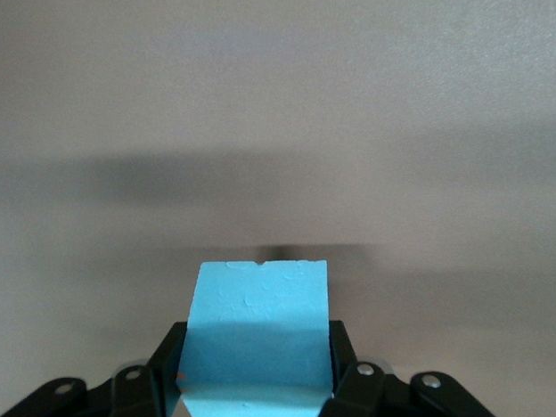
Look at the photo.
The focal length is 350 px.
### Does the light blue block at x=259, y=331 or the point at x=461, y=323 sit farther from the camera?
the point at x=461, y=323

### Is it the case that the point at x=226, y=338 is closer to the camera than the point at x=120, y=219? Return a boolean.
true

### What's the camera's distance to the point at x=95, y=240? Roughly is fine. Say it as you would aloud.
twenty-three centimetres

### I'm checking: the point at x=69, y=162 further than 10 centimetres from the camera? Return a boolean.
true

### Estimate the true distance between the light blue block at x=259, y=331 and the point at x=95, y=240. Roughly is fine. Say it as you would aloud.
fifteen centimetres

